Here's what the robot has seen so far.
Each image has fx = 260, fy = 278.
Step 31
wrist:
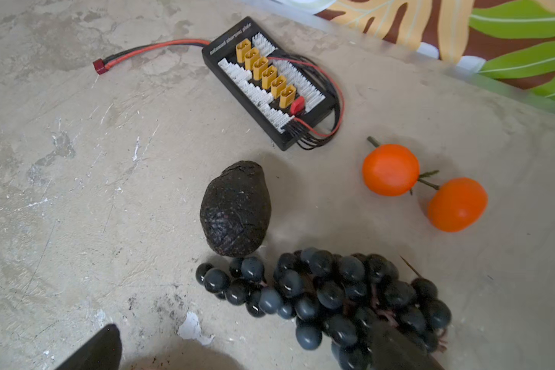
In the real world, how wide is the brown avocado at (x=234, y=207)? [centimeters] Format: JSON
{"value_cm": 5.6}

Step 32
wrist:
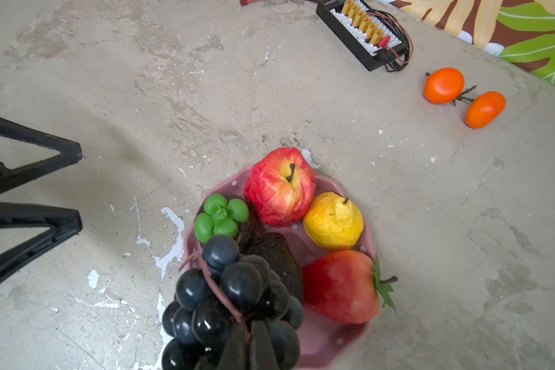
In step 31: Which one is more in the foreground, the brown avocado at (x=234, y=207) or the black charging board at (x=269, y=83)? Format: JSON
{"value": "brown avocado"}

